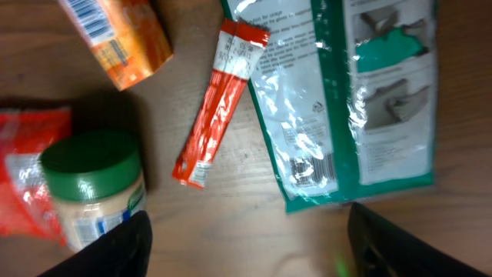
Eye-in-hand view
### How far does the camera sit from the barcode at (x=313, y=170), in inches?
about 8.6 in

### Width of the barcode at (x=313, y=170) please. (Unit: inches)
about 1.4 in

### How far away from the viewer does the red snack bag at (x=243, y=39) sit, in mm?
about 166 mm

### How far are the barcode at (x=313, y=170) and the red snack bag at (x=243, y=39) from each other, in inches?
about 4.9 in

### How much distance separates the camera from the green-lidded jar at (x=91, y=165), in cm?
about 17.2 cm

